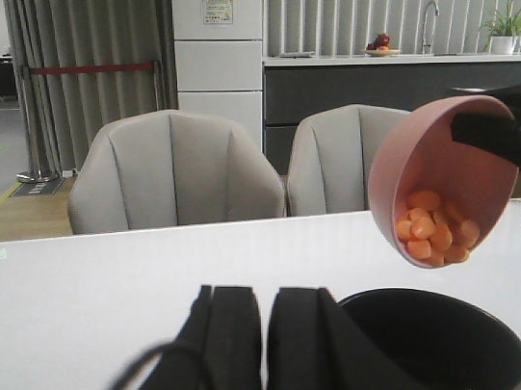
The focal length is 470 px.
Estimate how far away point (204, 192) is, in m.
1.106
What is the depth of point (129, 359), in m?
0.523
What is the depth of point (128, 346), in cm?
54.7
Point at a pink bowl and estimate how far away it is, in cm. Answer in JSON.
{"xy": [455, 173], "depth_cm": 39.3}
